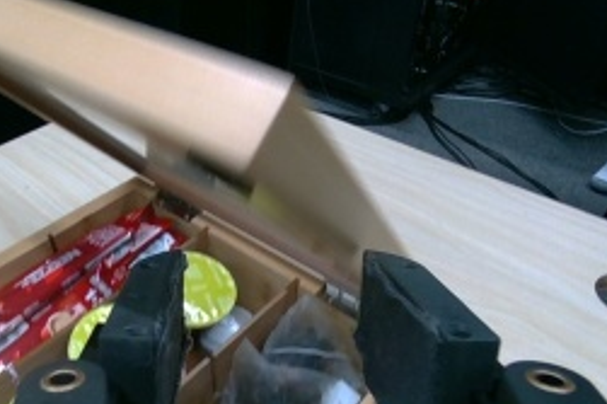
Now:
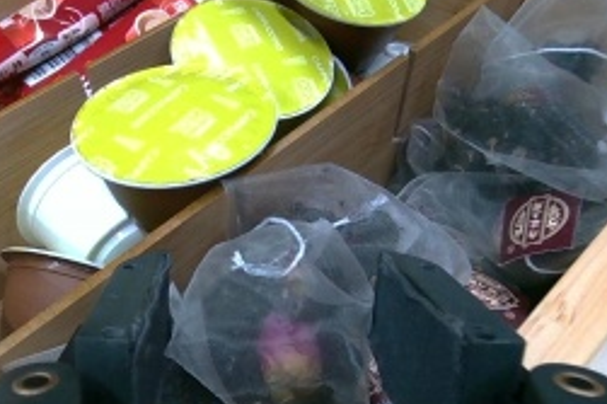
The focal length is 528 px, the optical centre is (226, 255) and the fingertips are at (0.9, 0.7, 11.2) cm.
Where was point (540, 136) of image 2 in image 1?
out of view
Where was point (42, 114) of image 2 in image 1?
out of view
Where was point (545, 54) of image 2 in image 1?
[295, 352]
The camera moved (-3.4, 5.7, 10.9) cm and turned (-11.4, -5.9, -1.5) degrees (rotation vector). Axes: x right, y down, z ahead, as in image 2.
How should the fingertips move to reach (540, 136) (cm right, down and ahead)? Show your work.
Match in image 1: out of view, so can't triangulate
Depth by eye ≈ 13.7 cm
Right of the camera = (x - centre x) × depth / focal length = (540 - 226) × 13.7 / 528 = 8.1 cm
Down from the camera = (y - centre y) × depth / focal length = (136 - 255) × 13.7 / 528 = -3.1 cm
Offset = (right, down, depth) - fingertips = (8.1, -3.1, 13.7) - (0.9, 0.7, 11.2) = (7.2, -3.8, 2.5) cm
Is that point where the fingertips would close? no
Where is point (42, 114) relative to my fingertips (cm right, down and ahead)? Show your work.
Match in image 1: out of view, so can't triangulate
Depth by eye ≈ 15.8 cm
Right of the camera = (x - centre x) × depth / focal length = (42 - 226) × 15.8 / 528 = -5.5 cm
Down from the camera = (y - centre y) × depth / focal length = (114 - 255) × 15.8 / 528 = -4.2 cm
Offset = (right, down, depth) - fingertips = (-5.5, -4.2, 15.8) - (0.9, 0.7, 11.2) = (-6.4, -4.9, 4.6) cm
Is that point where the fingertips would close? no
